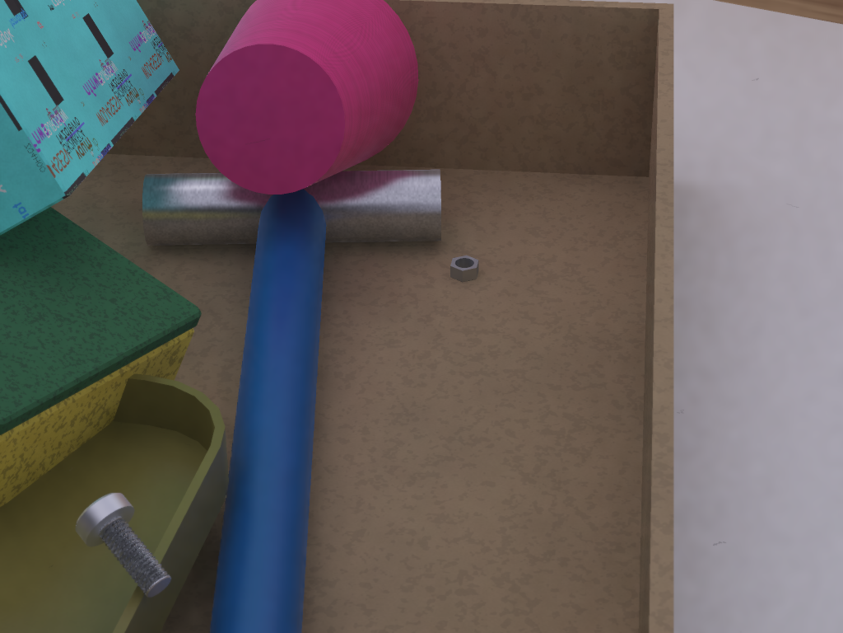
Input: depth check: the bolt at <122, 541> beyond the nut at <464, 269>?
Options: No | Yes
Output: No
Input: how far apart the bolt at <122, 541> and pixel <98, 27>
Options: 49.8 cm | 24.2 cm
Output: 24.2 cm
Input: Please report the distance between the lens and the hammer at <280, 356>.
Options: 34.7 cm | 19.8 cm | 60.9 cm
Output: 60.9 cm
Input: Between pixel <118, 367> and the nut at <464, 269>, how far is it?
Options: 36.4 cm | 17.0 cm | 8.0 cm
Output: 17.0 cm
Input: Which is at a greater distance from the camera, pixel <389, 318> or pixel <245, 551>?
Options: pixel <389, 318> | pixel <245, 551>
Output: pixel <389, 318>
